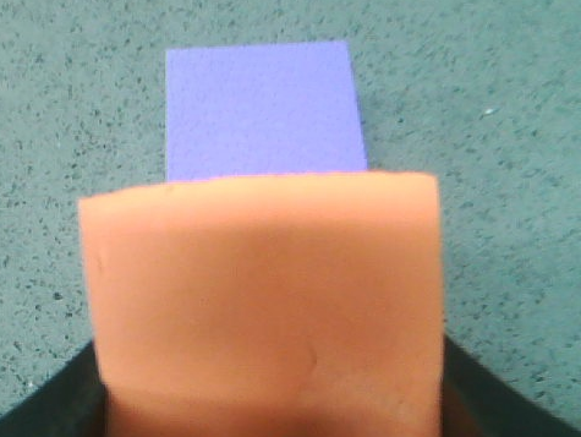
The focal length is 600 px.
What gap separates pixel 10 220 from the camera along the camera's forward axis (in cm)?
23.3

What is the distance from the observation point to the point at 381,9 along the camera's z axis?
0.940 ft

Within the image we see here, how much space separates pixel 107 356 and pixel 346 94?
126 millimetres

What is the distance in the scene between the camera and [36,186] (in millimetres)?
240

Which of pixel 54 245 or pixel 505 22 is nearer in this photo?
pixel 54 245

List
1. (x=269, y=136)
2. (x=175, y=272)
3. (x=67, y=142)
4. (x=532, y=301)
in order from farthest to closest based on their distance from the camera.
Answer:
(x=67, y=142) > (x=532, y=301) > (x=269, y=136) > (x=175, y=272)

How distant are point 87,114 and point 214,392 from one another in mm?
196

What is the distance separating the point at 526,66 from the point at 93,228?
0.238 metres

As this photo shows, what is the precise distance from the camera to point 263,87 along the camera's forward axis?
19.2 cm

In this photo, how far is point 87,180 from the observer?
0.795ft

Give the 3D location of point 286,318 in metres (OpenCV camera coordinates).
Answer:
(-0.001, 0.015, 0.091)

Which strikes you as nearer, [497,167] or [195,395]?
[195,395]

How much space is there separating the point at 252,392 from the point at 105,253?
3.0 centimetres

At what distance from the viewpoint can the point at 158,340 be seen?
8.9cm

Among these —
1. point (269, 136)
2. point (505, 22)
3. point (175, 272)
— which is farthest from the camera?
point (505, 22)

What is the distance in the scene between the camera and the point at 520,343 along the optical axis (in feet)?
0.715

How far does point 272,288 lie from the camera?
0.296ft

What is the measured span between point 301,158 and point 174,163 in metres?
0.038

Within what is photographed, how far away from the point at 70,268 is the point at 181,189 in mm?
153

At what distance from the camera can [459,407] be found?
87mm

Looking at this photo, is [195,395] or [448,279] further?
[448,279]

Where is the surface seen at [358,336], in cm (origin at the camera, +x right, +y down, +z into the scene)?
(1.0, 1.8, 9.1)

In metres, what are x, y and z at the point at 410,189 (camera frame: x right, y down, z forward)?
(0.018, -0.004, 0.092)
